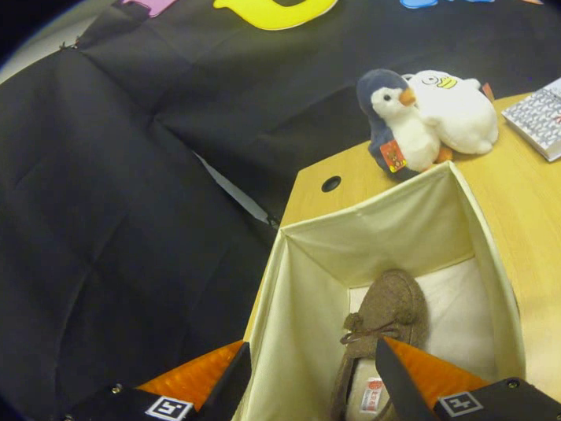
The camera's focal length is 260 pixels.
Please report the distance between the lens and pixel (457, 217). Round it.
approx. 0.21 metres

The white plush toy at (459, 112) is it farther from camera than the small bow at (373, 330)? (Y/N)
Y

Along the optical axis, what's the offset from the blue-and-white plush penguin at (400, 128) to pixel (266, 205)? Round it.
approx. 0.74 metres

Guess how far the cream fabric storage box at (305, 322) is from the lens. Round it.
approx. 0.25 metres

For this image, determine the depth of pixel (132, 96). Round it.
approx. 0.76 metres

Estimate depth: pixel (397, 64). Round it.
approx. 0.55 metres

